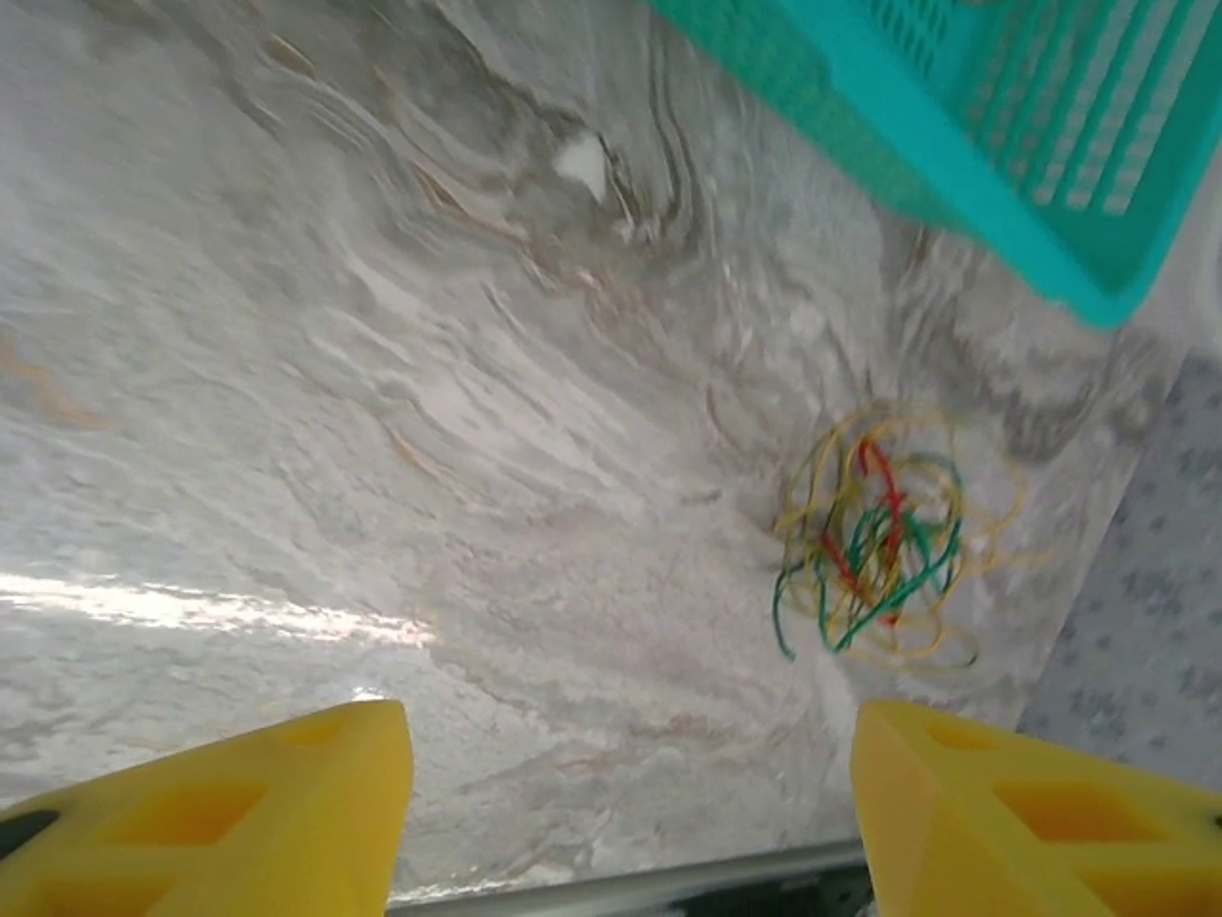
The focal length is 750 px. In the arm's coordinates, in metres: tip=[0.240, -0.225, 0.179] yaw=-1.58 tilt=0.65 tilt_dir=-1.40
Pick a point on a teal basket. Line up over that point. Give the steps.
Teal basket: at (1045, 128)
Where the gripper would land: (289, 430)
Offset right in the image ≈ 0.298 m
Offset up in the image ≈ 0.091 m
Image right, in the arm's axes = (cos(yaw), sin(yaw)) = (cos(-1.58), sin(-1.58)) = (-0.009, -1.000)
Image up, in the arm's axes = (-sin(yaw), cos(yaw)) = (1.000, -0.009)
Move = offset right * image right + offset up * image up = 0.298 * (-0.009, -1.000) + 0.091 * (1.000, -0.009) = (0.088, -0.299) m
Target = tip + move = (0.240, -0.225) + (0.088, -0.299) = (0.328, -0.524) m
Distance to move = sqrt(0.088^2 + (-0.299)^2) = 0.312 m
Lined up already (within 0.02 m)? 0.312 >= 0.02, so no
